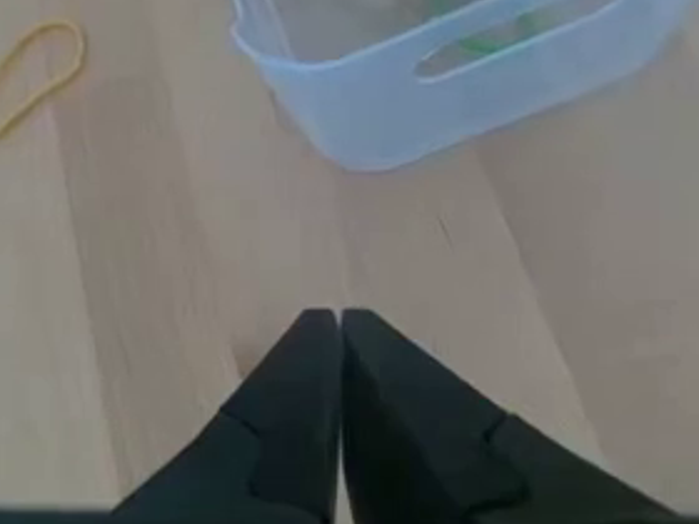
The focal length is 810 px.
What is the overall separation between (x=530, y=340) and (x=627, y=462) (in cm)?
4.1

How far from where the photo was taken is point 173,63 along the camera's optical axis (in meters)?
0.296

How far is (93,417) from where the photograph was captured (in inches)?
10.10

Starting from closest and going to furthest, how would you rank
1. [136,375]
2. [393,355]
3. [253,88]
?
1. [393,355]
2. [136,375]
3. [253,88]

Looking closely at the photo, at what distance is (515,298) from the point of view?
9.80 inches

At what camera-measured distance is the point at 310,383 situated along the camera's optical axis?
0.084 meters

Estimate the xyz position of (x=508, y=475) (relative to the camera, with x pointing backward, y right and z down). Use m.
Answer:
(-0.067, 0.012, 0.017)

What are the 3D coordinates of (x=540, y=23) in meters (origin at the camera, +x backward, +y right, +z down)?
(-0.256, 0.058, -0.074)

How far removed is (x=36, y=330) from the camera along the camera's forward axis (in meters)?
0.270

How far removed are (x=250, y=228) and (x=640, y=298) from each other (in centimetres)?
12.0

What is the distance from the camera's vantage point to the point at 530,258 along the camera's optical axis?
9.92 inches

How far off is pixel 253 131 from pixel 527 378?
0.122 m

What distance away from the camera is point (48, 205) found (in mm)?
285

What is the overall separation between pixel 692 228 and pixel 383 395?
0.627 ft

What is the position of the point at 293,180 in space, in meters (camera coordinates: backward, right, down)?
(-0.272, -0.020, -0.027)

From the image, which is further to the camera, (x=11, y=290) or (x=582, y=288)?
(x=11, y=290)

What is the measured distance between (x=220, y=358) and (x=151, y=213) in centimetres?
5.9

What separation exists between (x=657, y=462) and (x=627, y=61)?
120mm

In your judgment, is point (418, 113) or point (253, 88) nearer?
point (418, 113)

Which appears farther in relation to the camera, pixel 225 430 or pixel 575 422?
pixel 575 422

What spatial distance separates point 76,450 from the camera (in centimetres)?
25.4

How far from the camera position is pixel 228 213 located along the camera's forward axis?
0.273 metres

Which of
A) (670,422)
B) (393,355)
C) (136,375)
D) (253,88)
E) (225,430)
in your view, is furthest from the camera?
(253,88)
